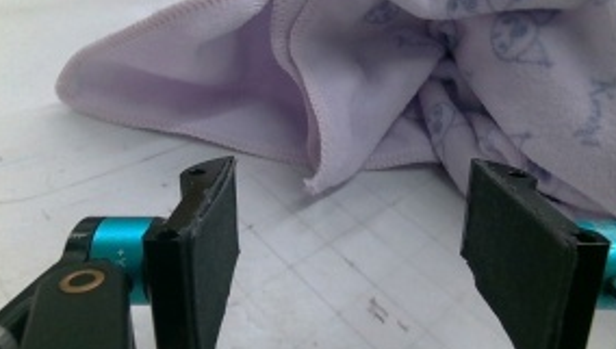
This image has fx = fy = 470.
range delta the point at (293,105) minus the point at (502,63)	40 millimetres
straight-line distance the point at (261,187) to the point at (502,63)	110 millimetres
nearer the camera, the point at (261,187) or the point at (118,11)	the point at (261,187)
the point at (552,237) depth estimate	75 millimetres
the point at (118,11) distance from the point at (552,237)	311 millimetres
